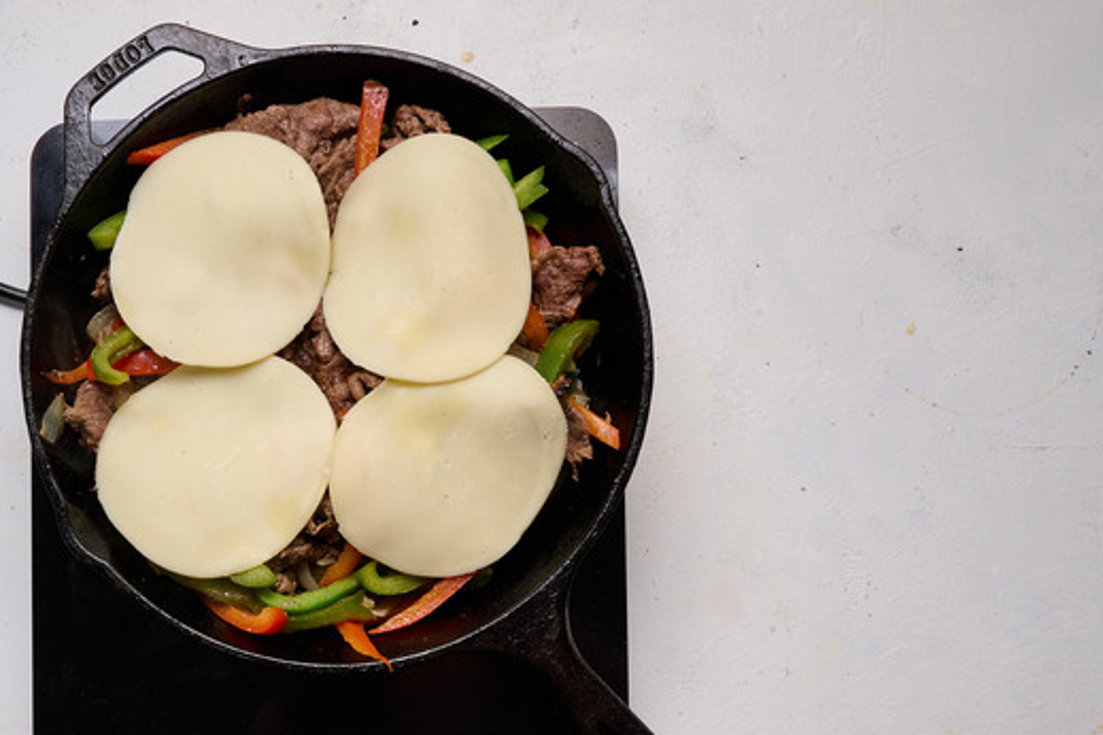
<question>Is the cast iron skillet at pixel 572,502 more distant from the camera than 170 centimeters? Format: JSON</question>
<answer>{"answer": false}</answer>
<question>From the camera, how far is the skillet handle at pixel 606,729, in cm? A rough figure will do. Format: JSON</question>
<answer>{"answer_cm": 75}</answer>
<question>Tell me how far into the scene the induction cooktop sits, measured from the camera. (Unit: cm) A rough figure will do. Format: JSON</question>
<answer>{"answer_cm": 83}</answer>
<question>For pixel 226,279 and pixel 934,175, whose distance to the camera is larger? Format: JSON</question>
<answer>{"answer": "pixel 934,175"}</answer>
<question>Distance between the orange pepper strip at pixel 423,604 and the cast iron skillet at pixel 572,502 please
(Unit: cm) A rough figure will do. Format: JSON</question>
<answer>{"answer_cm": 8}</answer>
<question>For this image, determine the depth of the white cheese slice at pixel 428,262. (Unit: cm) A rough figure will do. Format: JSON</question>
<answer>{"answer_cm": 74}</answer>
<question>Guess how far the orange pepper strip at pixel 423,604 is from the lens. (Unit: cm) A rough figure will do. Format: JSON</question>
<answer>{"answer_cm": 77}</answer>
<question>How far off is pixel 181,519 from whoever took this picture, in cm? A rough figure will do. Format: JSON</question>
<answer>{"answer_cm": 75}</answer>
